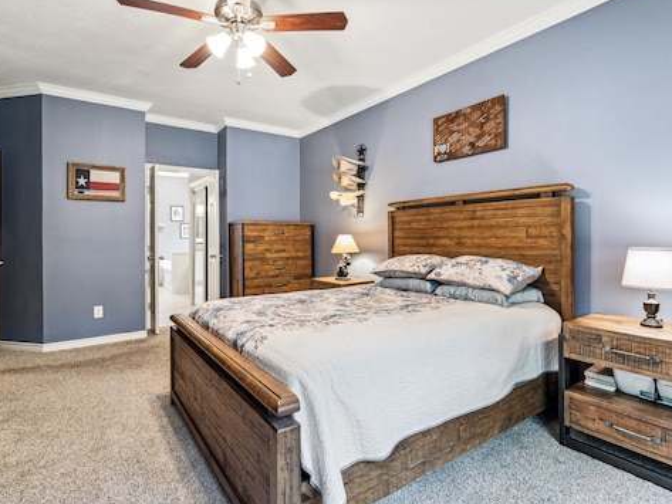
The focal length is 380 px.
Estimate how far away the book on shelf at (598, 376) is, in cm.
206.2
